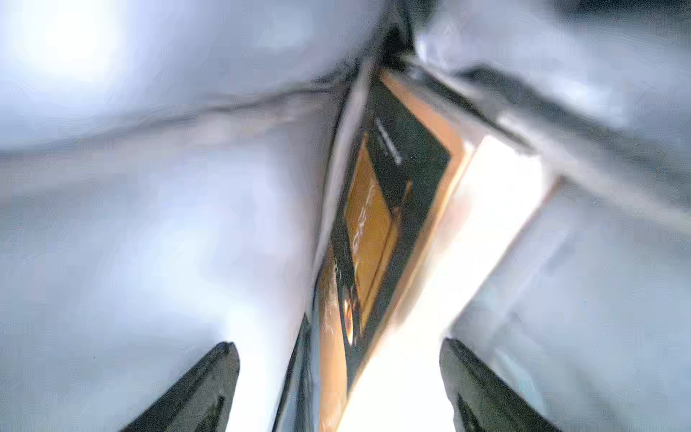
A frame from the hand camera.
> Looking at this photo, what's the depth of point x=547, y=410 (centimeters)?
around 8.7cm
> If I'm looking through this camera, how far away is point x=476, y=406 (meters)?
around 0.072m
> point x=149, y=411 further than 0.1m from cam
no
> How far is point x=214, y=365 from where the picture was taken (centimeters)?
around 7.8cm
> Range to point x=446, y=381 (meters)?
around 0.090m
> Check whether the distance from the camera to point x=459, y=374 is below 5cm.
no
